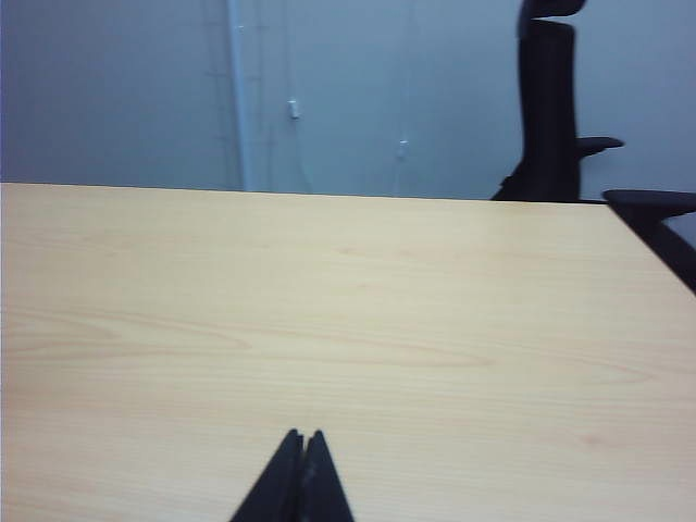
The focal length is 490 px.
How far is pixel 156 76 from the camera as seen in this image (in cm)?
177.1

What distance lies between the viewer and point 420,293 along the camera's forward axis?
478mm

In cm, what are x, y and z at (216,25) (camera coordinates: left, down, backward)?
(46.6, -79.4, -168.8)

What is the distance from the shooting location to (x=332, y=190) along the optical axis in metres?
1.895

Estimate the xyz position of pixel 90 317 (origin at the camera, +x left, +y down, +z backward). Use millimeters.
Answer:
(231, 50, -436)

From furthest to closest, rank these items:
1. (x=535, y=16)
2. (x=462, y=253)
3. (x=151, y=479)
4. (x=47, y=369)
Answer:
(x=535, y=16) > (x=462, y=253) > (x=47, y=369) > (x=151, y=479)

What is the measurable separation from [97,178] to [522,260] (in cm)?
187.2

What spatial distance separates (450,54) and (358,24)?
32.2 centimetres

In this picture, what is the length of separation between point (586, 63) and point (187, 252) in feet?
4.950

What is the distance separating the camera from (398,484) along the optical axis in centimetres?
28.3

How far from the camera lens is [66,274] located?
1.664ft

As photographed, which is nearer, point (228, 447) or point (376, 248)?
point (228, 447)

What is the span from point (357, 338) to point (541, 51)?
94.7cm

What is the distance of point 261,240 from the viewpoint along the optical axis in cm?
58.3

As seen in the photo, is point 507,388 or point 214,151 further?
point 214,151

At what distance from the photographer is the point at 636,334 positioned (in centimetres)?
41.9

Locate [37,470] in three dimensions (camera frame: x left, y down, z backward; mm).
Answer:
(185, 123, -289)

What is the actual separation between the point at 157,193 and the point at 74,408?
1.495 feet

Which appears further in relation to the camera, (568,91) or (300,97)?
(300,97)

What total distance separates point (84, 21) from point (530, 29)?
1.481 meters

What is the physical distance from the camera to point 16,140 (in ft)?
6.233

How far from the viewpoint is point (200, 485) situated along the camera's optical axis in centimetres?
28.1

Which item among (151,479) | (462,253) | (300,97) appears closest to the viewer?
(151,479)
